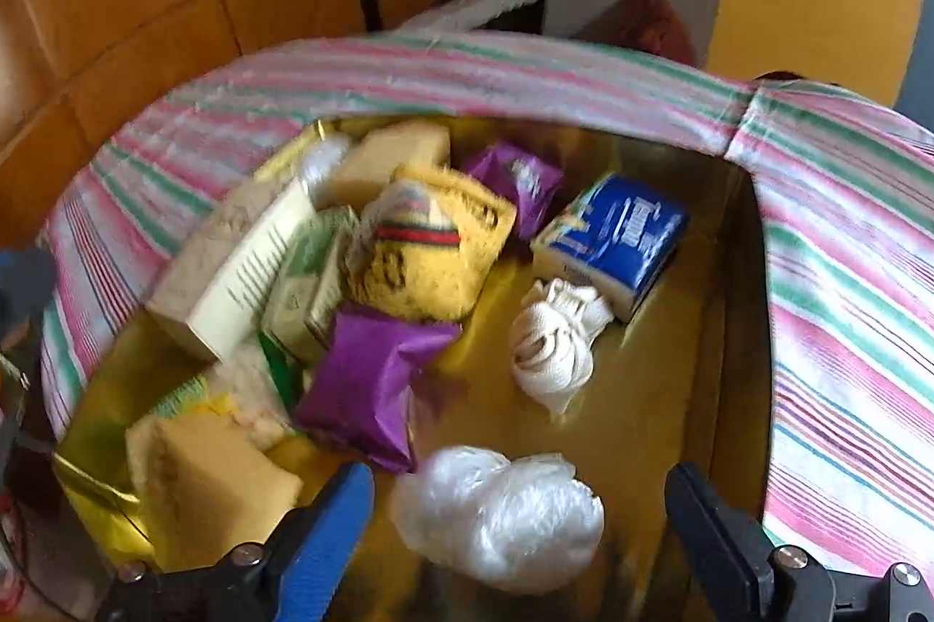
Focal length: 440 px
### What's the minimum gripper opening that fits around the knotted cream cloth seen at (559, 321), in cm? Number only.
3.5

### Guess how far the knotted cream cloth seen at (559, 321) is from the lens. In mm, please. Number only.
169

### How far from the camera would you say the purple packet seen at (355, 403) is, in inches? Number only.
6.1

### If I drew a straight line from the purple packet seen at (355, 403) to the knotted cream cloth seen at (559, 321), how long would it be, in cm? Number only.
8.2

